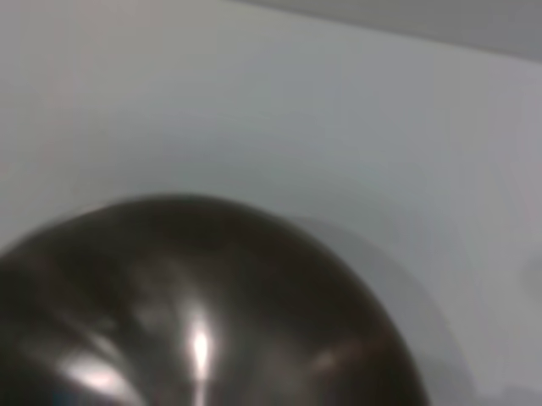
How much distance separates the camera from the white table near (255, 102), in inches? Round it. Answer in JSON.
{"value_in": 14}
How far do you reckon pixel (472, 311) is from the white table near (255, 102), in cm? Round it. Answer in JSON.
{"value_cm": 20}
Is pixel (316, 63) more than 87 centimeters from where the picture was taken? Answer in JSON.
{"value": false}
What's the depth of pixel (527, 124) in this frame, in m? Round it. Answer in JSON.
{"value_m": 0.36}
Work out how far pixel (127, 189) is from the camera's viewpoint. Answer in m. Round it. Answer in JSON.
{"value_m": 0.34}
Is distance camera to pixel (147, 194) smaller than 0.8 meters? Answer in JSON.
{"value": true}
